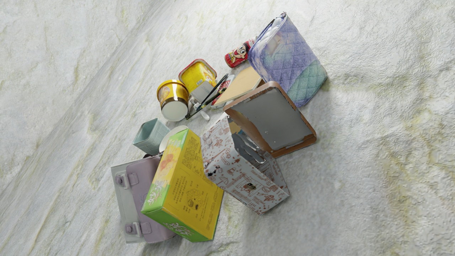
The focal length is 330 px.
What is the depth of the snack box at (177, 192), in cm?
74.3
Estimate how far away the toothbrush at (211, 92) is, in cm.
107.3
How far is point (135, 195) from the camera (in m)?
0.747
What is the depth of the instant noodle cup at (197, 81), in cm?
113.7
